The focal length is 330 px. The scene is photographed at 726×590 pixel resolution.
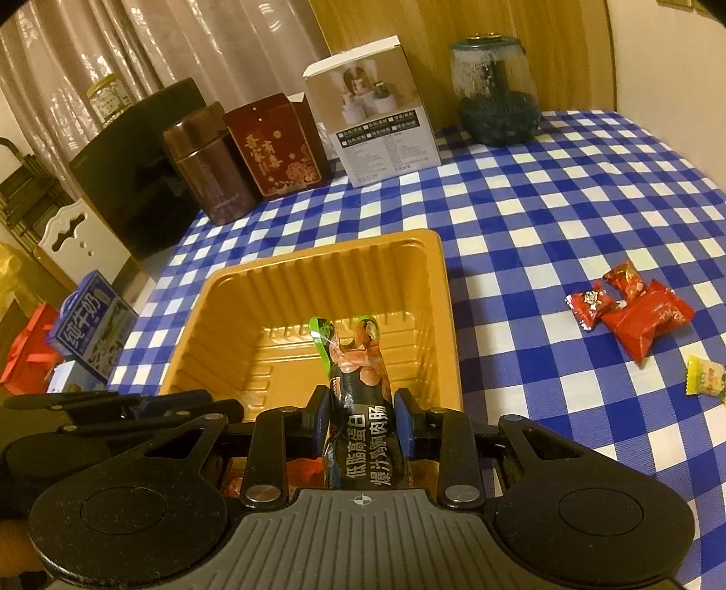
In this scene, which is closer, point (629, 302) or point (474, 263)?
point (629, 302)

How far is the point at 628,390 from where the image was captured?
0.581 feet

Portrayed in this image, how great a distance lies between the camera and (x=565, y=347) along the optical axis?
218mm

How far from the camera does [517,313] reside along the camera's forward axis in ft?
0.826

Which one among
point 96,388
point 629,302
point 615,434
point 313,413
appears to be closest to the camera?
point 313,413

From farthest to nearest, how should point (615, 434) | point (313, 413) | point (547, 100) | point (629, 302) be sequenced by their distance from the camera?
point (547, 100)
point (629, 302)
point (615, 434)
point (313, 413)

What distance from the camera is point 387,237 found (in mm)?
270

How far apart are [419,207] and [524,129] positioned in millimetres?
218

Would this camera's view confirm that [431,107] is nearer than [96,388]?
Yes

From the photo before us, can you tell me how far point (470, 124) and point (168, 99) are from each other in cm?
70.6

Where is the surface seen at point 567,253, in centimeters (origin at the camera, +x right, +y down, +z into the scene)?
(19.2, -5.7, 27.1)

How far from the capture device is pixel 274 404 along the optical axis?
272 millimetres

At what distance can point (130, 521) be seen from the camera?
41mm

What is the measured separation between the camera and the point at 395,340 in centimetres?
28.1

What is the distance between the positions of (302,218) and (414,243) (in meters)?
0.247

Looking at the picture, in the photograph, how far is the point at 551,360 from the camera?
8.53 inches

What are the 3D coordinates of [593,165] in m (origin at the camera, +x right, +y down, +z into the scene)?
(0.308, -0.198, 0.342)

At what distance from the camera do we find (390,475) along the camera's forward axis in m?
0.113

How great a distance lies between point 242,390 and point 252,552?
26.5cm

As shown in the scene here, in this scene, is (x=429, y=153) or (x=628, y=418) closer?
(x=628, y=418)

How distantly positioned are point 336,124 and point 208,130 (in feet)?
0.684

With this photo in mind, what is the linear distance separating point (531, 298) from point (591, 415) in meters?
0.110

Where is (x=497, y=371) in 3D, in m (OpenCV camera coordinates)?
(0.097, 0.041, 0.228)
